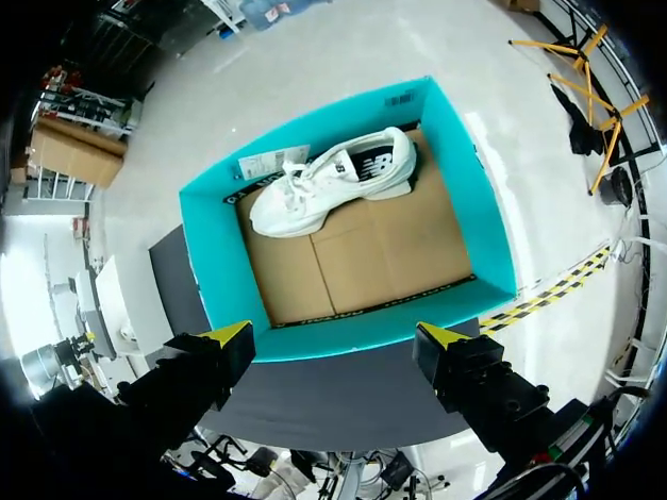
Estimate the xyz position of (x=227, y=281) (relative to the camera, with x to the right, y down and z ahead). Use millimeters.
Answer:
(-180, 53, 349)

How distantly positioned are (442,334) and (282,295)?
14.20 inches

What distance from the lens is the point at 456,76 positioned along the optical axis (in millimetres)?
843

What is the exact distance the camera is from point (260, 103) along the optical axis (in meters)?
1.149

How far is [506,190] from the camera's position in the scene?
36.43 inches

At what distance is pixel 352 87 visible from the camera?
0.988 meters

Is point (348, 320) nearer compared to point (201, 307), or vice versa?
point (348, 320)

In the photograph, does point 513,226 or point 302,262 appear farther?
point 513,226

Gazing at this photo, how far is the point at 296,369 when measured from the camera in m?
0.433

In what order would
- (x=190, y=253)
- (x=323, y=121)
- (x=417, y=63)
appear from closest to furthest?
1. (x=323, y=121)
2. (x=190, y=253)
3. (x=417, y=63)

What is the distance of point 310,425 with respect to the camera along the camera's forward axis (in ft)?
1.438

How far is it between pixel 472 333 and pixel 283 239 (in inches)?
15.72

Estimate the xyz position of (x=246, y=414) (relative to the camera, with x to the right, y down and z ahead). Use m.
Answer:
(-0.255, 0.481, 0.492)

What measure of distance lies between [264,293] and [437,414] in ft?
1.526

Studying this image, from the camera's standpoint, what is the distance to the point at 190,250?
29.1cm

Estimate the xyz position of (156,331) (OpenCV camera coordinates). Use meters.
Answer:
(-0.527, 0.245, 0.486)

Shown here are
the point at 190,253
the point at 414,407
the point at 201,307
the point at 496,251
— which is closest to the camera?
the point at 496,251

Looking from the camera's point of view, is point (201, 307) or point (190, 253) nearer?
point (190, 253)

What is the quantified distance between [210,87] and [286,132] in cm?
180.2

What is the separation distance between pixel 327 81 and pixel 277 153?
1086mm

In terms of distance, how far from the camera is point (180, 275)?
1.675ft

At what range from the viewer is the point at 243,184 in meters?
0.369

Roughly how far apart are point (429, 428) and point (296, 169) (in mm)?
597
